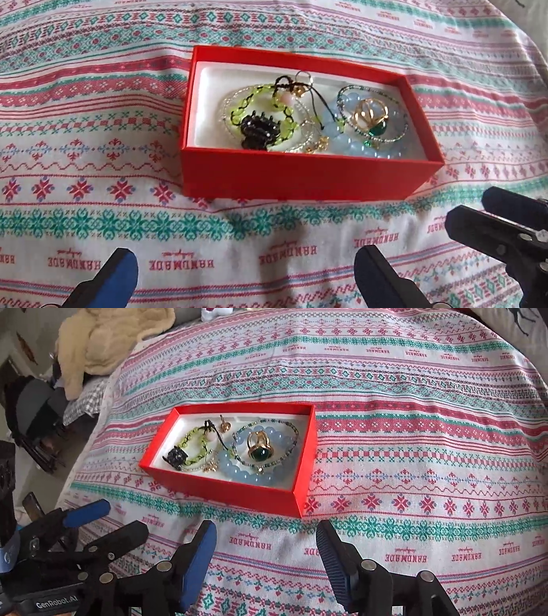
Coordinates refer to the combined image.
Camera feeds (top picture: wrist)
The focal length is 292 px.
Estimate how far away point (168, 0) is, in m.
0.307
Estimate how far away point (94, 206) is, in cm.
16.6
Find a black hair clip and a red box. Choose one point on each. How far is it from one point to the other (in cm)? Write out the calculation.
Black hair clip: at (257, 131), depth ~ 17.1 cm
Red box: at (303, 175), depth ~ 17.7 cm
Offset across the image ~ 3.9 cm
Depth offset = 17.7 - 17.1 = 0.6 cm
Distance = sqrt(offset across the image**2 + depth offset**2) = sqrt(3.9**2 + 0.6**2) = 3.9 cm
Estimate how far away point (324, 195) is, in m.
0.203
